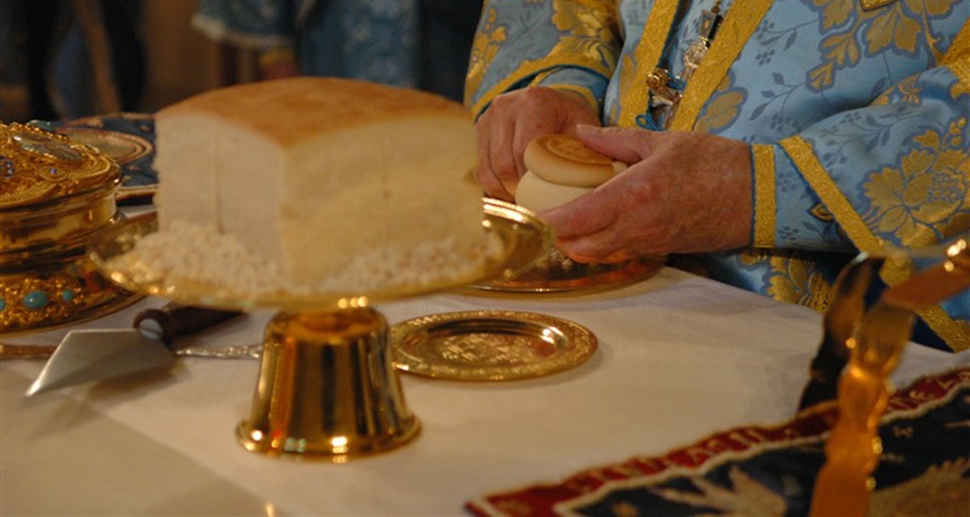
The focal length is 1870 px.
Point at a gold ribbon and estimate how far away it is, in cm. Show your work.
Pixel: (764, 195)
Edge pixels: (763, 145), (764, 246)
Size in pixels = √((764 - 763)² + (246 - 145)²) = 101 px
Actual size ≈ 7.8 cm
Distance = focal length · actual size / size in pixels = 1870 · 7.8 / 101 = 144.4 cm
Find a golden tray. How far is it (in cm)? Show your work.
Pixel: (203, 292)
Edge pixels: (110, 276), (544, 253)
Size in pixels = √((544 - 110)² + (276 - 253)²) = 435 px
Actual size ≈ 22.3 cm
Distance = focal length · actual size / size in pixels = 1870 · 22.3 / 435 = 95.9 cm
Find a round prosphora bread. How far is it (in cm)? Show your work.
Pixel: (561, 171)
Edge pixels: (516, 187), (623, 164)
Size in pixels = √((623 - 516)² + (187 - 164)²) = 109 px
Actual size ≈ 8.0 cm
Distance = focal length · actual size / size in pixels = 1870 · 8.0 / 109 = 137.2 cm
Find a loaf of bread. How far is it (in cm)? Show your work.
Pixel: (324, 176)
Edge pixels: (158, 156), (478, 197)
Size in pixels = √((478 - 158)² + (197 - 156)²) = 323 px
Actual size ≈ 16.4 cm
Distance = focal length · actual size / size in pixels = 1870 · 16.4 / 323 = 94.9 cm
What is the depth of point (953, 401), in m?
1.073
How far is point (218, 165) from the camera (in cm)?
95.6
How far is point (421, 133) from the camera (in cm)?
96.5
